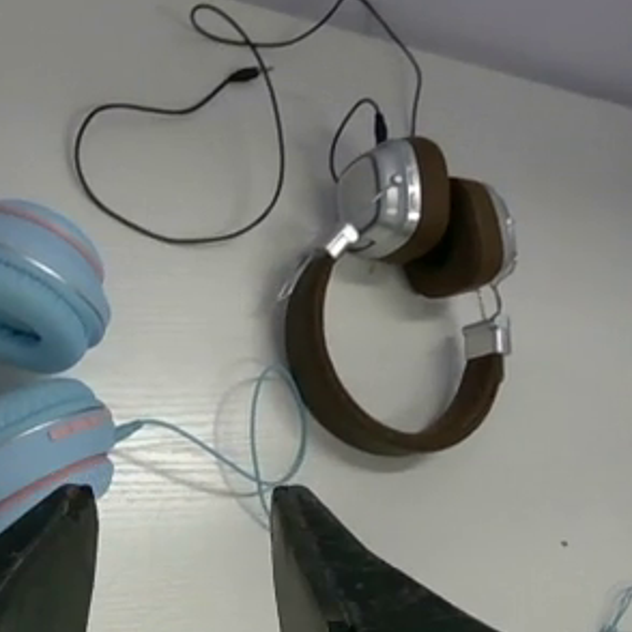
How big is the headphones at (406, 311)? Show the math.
Physical size ≈ 18.3 cm
Endpoints: (349, 444), (465, 178)
Size in pixels = sqrt((465 - 349)^2 + (444 - 178)^2) = 290 px
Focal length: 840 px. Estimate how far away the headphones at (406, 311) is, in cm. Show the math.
Distance from the camera = focal length * physical size / size in pixels = 840 * 18.3 / 290 = 53.0 cm
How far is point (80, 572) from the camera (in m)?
0.14
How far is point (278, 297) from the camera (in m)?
0.50
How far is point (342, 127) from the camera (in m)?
0.58
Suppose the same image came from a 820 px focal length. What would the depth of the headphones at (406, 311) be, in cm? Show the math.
Distance from the camera = focal length * physical size / size in pixels = 820 * 18.3 / 290 = 51.7 cm
